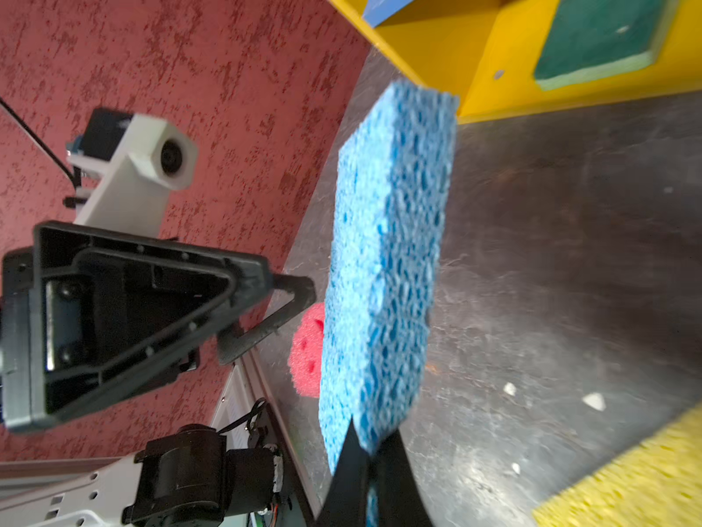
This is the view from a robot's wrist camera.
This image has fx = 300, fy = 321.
* **the point at column 700, row 117 camera range (cm):** 15.5
* **sensor-to-point at column 173, row 243 distance (cm):** 12.0
* **the point at column 378, row 323/the point at column 195, row 445 farther from lens:** point at column 195, row 445
